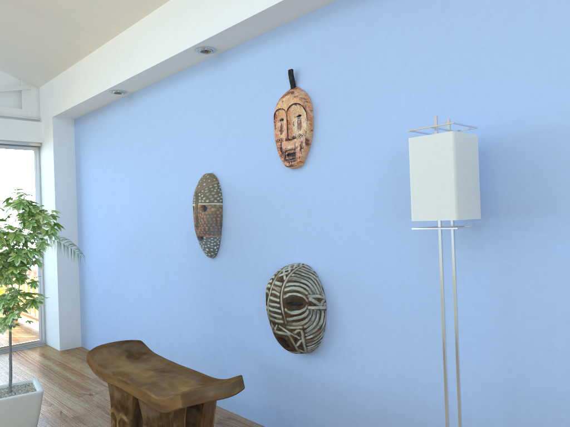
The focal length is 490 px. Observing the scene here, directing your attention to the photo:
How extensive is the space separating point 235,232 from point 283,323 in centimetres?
75

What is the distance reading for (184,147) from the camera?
3.34 metres

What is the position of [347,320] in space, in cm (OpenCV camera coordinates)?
(30, 51, 233)

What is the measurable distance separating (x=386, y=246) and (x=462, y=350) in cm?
52

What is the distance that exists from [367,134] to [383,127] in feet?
0.31

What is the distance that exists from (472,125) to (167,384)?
170 centimetres

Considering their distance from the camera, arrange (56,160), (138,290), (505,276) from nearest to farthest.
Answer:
(505,276) < (138,290) < (56,160)

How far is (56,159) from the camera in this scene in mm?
4656

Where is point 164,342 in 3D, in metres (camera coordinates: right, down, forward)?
(-0.88, 0.94, 3.60)

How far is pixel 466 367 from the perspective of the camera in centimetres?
190

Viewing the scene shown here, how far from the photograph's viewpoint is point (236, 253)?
9.67ft

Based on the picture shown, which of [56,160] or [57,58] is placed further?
[56,160]

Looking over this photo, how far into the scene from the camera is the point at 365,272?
2247 millimetres

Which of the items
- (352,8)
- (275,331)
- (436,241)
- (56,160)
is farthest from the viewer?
(56,160)

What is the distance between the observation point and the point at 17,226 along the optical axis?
4797 mm

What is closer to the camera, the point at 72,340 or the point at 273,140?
the point at 273,140

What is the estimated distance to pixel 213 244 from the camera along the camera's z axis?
3050 millimetres

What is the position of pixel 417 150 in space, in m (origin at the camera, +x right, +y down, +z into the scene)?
(0.47, -0.22, 1.75)

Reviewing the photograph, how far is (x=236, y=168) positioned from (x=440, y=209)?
4.93 feet

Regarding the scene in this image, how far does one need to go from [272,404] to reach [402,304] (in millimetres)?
1084

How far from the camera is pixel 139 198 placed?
12.5ft

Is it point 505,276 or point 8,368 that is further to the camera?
point 8,368

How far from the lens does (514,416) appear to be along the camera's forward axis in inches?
69.9
